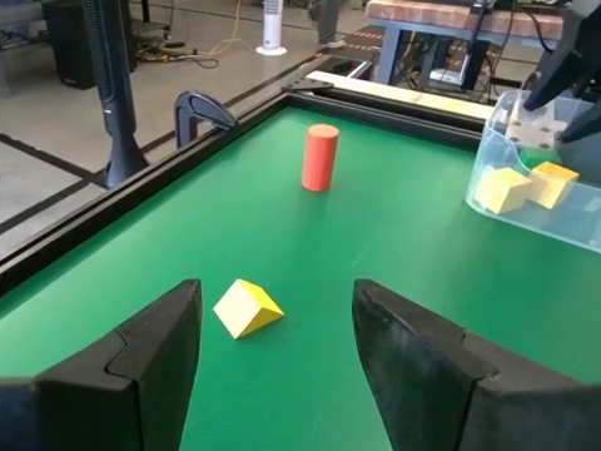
If the image were rotated 180 degrees in its own plane, which side of the cube at pixel (x=505, y=186) would the cylinder at pixel (x=323, y=133) be on, right or left?
Answer:
Right
Trimming the picture from its right side, which would disappear sooner: the cube at pixel (x=505, y=186) or the yellow wedge block at pixel (x=246, y=308)?
Answer:
The cube
